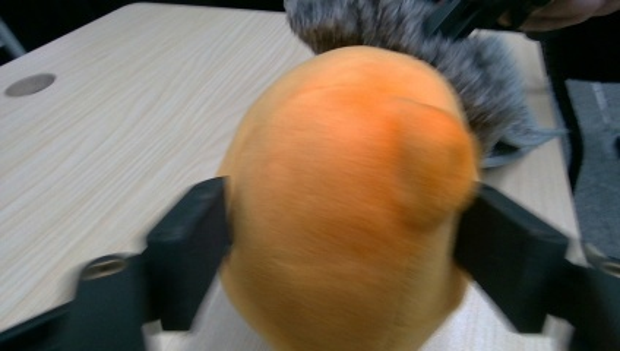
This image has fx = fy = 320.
- Compute the depth of pixel x=505, y=208 in camera coordinates. I need it in cm. Roughly is fine. Just the number.
= 7
- does pixel x=126, y=29 sit closer to the lens than pixel x=287, y=186 does
= Nope.
- Any idea how far pixel x=287, y=186 is from pixel x=12, y=165? I need it in cm. Roughly is fine. Just the number.
= 30
- Estimate how far from the lens pixel x=348, y=315 is. I need it in cm. Roughly is fine. Just the number.
= 8
- Is distance camera to pixel x=307, y=332 smaller than 4 centimetres?
= Nope.
- Tell me the distance from the camera to pixel x=12, y=165. I need it in cm. Roughly is fine. Just the number.
= 26
